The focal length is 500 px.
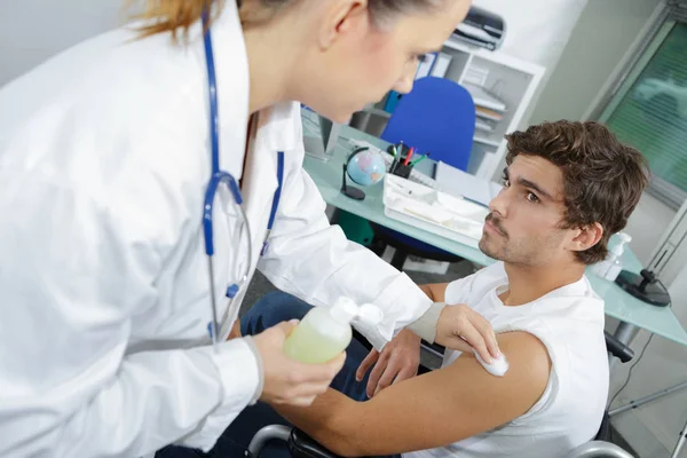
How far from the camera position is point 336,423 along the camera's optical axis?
1007 mm

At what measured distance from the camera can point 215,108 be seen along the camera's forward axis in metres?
0.60

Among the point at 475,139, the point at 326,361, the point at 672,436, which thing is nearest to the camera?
the point at 326,361

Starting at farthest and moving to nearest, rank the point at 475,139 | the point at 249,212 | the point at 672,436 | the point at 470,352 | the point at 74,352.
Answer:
1. the point at 475,139
2. the point at 672,436
3. the point at 470,352
4. the point at 249,212
5. the point at 74,352

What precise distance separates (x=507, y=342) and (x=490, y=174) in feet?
8.65

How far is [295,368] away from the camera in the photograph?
666mm

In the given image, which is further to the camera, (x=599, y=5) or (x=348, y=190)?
(x=599, y=5)

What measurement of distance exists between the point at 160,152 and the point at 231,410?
0.35m

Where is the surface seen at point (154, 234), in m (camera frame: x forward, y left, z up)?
(0.54, 0.20, -0.01)

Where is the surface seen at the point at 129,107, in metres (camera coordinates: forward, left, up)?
(0.54, 0.23, 0.13)

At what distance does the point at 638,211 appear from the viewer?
121 inches

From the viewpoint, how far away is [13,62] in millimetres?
1812

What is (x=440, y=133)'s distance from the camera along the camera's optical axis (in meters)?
2.72

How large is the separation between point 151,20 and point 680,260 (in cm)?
269

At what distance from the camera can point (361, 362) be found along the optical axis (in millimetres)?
1434

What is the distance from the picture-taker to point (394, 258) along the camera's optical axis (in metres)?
2.49

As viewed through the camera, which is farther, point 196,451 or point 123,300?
point 196,451

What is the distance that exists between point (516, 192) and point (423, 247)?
94 cm

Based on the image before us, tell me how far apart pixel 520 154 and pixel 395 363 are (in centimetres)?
68

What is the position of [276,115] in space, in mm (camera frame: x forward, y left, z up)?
(839, 113, 192)

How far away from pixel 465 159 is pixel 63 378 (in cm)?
250

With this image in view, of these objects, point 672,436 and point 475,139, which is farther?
point 475,139

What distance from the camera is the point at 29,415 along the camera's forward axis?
522mm
